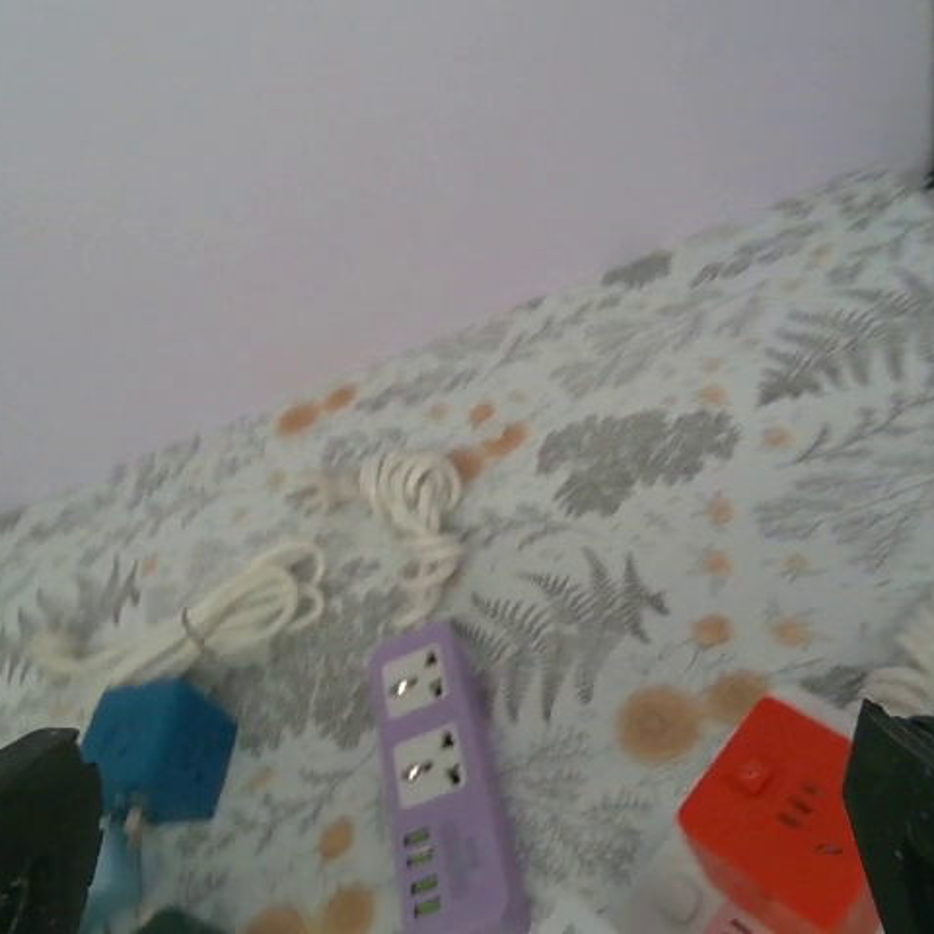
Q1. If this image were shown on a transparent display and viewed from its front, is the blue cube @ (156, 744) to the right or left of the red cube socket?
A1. Left

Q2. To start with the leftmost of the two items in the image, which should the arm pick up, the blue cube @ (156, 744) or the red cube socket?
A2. The blue cube

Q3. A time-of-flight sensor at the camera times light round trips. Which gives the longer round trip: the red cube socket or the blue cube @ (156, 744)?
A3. The blue cube

